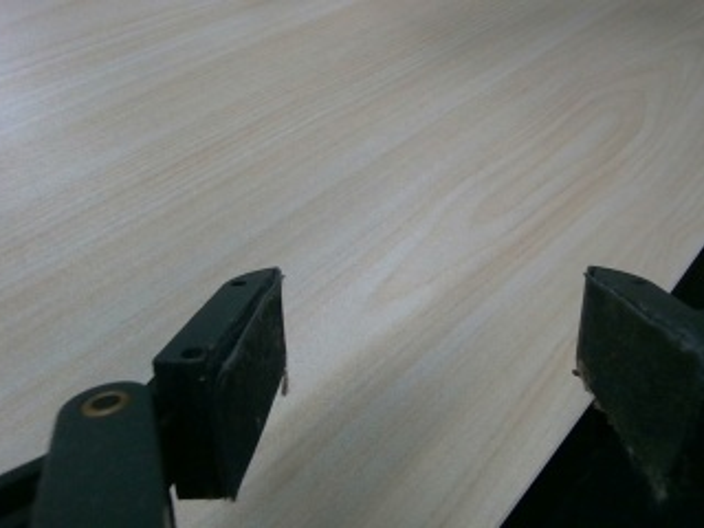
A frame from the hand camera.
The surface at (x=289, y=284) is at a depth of 149mm.
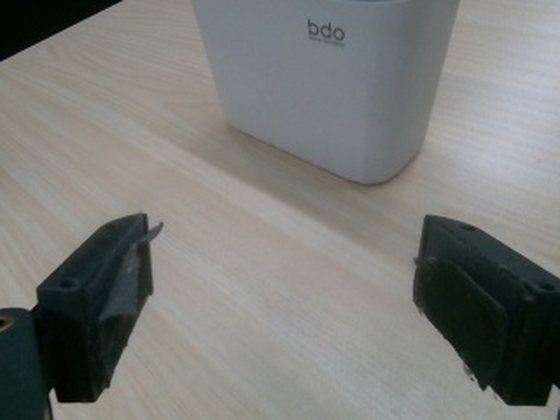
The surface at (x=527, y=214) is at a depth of 214mm.
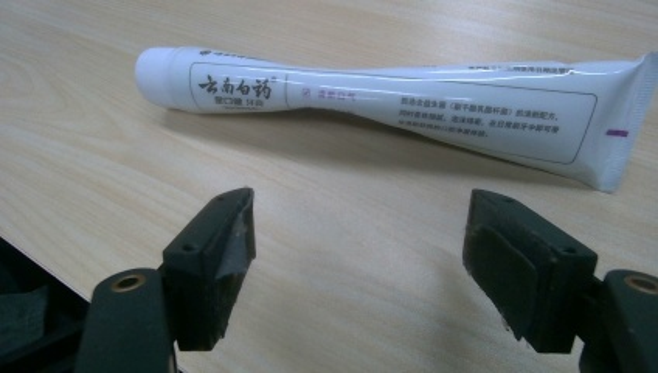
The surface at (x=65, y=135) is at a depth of 170mm.
